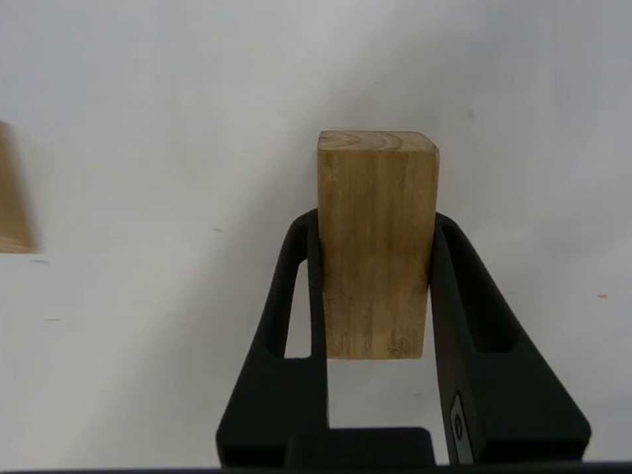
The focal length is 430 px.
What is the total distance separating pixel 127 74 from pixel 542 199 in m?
0.141

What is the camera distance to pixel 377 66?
5.09 inches

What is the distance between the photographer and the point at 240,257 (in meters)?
0.157

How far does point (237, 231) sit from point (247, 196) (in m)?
0.014

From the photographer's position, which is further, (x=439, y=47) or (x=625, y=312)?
(x=625, y=312)

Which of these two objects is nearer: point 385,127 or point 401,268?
point 401,268

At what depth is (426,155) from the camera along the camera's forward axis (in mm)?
97

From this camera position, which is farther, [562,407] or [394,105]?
[394,105]

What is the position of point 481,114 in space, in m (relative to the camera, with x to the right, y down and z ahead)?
(0.052, -0.039, 0.131)

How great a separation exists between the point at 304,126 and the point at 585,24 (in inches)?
3.50

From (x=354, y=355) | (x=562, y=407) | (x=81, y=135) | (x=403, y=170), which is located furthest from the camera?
(x=81, y=135)

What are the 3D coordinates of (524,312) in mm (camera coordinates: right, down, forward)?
(78, 28, 154)

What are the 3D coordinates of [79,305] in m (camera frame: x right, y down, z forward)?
(-0.092, 0.027, 0.171)

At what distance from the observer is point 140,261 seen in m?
0.161

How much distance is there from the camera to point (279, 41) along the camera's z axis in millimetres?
130

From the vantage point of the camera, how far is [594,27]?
119 mm

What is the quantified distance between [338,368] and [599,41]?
0.144 metres

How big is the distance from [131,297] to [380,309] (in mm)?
103

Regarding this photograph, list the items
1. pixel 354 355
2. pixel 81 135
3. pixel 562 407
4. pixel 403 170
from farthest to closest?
1. pixel 81 135
2. pixel 354 355
3. pixel 403 170
4. pixel 562 407

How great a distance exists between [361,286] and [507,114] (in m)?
0.073

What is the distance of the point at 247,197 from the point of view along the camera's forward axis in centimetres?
14.9

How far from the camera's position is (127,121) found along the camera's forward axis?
0.470 ft

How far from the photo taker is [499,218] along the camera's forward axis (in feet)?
0.467
